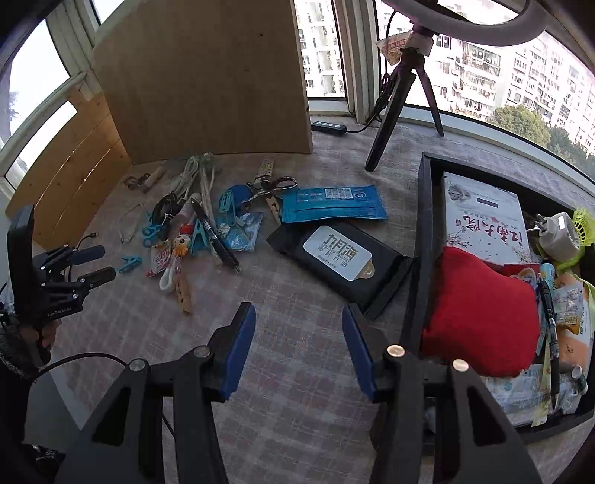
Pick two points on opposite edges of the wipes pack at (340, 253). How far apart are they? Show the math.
True span ≈ 7.0 cm
Opposite edges: (321, 280), (359, 228)
Span in the image = √((359 − 321)² + (280 − 228)²) = 64 px
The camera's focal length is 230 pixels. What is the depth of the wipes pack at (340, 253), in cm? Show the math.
Distance = focal length × true span ÷ span in the image = 230 × 7.0 ÷ 64 = 25.2 cm
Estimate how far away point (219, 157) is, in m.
0.399
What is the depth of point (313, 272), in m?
0.237
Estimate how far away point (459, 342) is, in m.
0.129
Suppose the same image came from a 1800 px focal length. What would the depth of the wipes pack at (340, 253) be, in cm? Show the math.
Distance = focal length × true span ÷ span in the image = 1800 × 7.0 ÷ 64 = 196.9 cm
